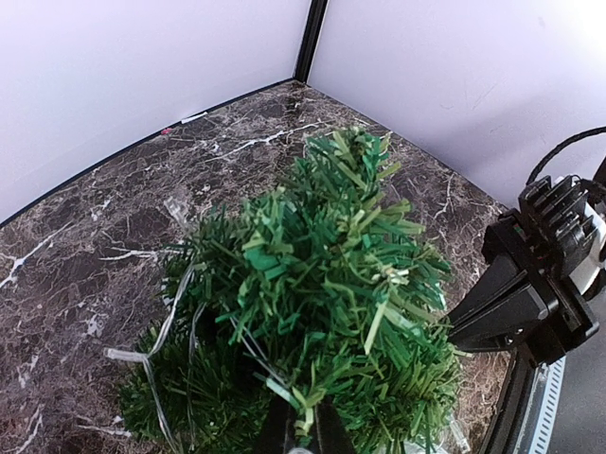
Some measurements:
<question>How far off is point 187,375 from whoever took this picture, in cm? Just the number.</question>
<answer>10.8</answer>
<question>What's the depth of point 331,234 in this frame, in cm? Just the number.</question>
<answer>8.6</answer>
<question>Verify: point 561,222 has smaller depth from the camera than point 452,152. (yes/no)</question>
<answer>yes</answer>
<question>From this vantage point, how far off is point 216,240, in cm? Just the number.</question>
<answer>11.7</answer>
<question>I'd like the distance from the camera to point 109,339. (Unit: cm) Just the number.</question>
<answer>31.2</answer>
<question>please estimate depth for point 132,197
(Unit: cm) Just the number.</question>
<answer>44.7</answer>
